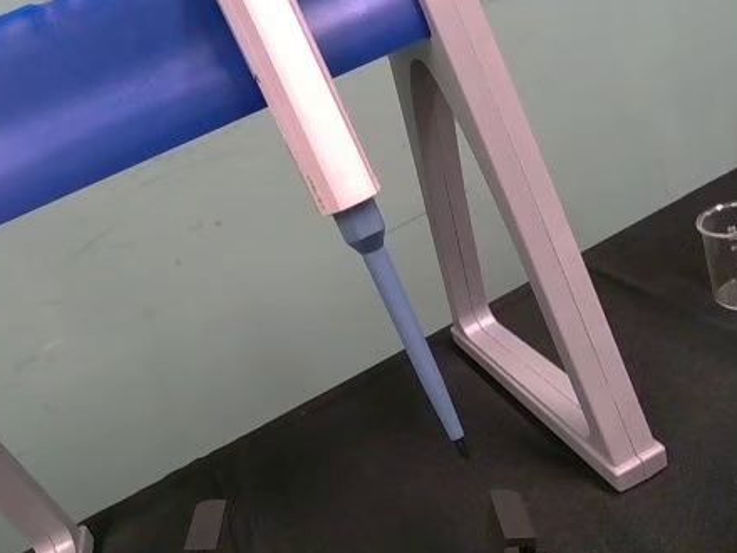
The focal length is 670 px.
Farther one, the point at (247, 146) or the point at (483, 61)? the point at (247, 146)
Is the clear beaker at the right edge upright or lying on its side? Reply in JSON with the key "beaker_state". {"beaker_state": "upright"}
Which is nearer to the camera, would you say: the point at (39, 49) or the point at (627, 160)? the point at (39, 49)
Depth reading at the pipette at (298, 67)? Answer in inches. 8.7 inches
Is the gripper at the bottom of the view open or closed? The gripper is open.
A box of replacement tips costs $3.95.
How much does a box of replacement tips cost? $3.95
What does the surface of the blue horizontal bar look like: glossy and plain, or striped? Glossy and plain
